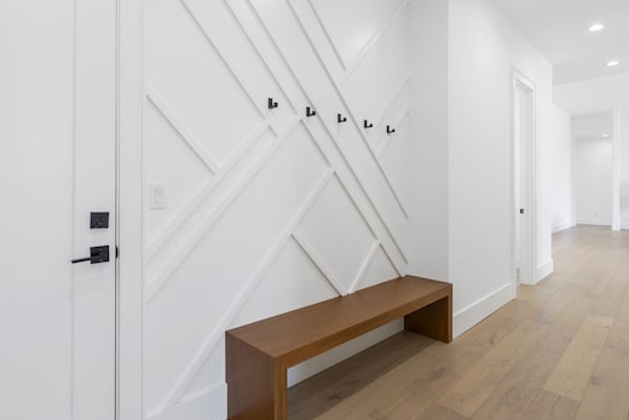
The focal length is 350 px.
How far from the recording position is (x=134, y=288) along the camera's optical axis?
1569 mm

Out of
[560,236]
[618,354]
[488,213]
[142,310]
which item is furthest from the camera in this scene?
[560,236]

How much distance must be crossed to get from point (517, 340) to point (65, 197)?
324cm

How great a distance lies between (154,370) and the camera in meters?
1.66

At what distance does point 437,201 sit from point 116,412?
2558mm

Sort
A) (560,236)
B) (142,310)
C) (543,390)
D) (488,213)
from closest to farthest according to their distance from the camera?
1. (142,310)
2. (543,390)
3. (488,213)
4. (560,236)

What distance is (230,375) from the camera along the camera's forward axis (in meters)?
1.90

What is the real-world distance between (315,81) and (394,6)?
1274 mm

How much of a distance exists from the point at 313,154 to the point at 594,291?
3.98 metres

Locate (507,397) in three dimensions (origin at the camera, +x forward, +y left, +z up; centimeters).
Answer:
(216, -111, -108)

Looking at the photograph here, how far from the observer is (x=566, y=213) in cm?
1032

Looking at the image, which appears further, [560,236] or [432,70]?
[560,236]

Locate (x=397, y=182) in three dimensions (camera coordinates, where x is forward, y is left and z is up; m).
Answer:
(3.06, -0.70, 0.25)

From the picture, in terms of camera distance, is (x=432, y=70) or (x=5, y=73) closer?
(x=5, y=73)

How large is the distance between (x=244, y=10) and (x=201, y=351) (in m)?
1.85

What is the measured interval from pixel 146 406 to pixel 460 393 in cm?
173

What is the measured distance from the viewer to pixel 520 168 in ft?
15.4

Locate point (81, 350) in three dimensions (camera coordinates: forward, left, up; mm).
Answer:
(1443, 958, -573)

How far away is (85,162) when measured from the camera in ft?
4.69

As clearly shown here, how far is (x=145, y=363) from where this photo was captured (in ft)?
5.31

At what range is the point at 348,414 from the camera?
6.55ft

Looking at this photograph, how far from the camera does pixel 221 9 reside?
1.82 m
